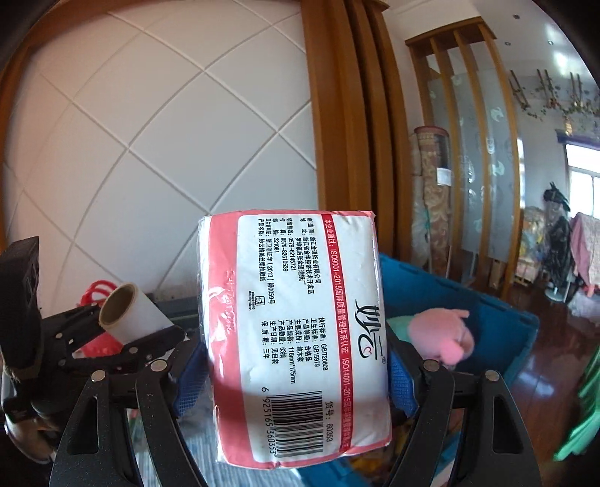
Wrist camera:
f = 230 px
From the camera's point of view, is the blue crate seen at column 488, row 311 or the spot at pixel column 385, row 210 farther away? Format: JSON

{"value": "spot at pixel column 385, row 210"}

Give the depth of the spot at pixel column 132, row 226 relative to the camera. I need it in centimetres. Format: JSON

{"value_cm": 68.5}

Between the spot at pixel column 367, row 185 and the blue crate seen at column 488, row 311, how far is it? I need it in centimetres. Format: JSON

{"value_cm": 68.6}

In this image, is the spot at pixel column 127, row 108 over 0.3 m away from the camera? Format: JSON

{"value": true}

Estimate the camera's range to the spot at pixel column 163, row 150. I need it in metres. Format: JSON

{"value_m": 0.667}

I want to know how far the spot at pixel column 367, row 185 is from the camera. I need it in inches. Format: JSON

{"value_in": 34.2}

